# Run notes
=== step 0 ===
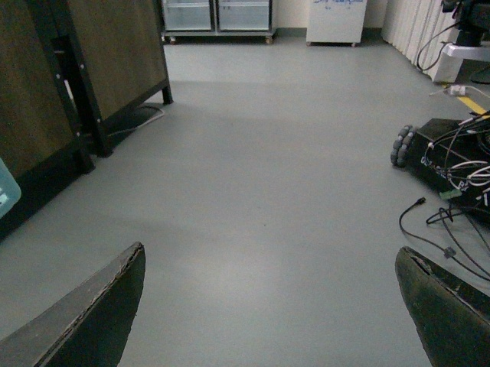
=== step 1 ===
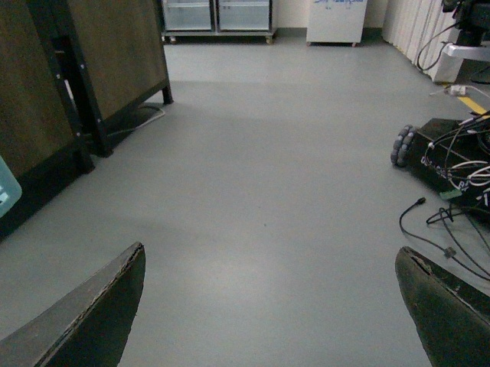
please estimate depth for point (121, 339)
I'd estimate 8.4 centimeters.

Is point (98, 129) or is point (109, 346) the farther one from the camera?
I think point (98, 129).

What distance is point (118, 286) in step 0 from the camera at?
That's 8.0 centimeters.

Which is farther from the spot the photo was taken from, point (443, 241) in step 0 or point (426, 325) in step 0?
Point (443, 241) in step 0 is more distant.

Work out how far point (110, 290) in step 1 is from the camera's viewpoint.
It's roughly 7.6 centimeters from the lens.

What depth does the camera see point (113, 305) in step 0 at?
7.8 centimeters.

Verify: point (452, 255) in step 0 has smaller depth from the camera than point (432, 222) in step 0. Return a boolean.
True

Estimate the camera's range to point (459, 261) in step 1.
That's 76.3 centimeters.

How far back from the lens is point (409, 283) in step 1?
The camera is 9.1 centimeters from point (409, 283) in step 1.

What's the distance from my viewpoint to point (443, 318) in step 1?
Estimated at 7.8 centimeters.

